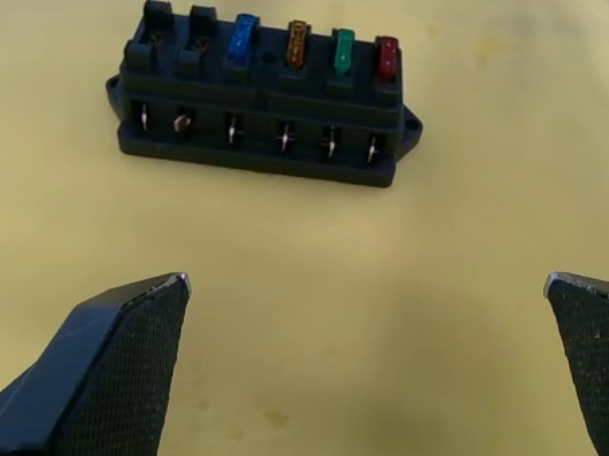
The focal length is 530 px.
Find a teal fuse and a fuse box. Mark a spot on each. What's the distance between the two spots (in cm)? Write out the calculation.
Teal fuse: at (342, 35), depth ~ 17.2 cm
Fuse box: at (242, 94), depth ~ 16.7 cm
Offset in the image plane ~ 3.8 cm
Depth offset = 17.2 - 16.7 = 0.5 cm
Straight-line distance = sqrt(offset in the image plane**2 + depth offset**2) = sqrt(3.8**2 + 0.5**2) = 3.8 cm
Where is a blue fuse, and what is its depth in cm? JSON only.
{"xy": [244, 27], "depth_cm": 17.0}
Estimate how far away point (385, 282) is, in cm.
16.5
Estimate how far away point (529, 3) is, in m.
0.26
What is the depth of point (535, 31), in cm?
25.0
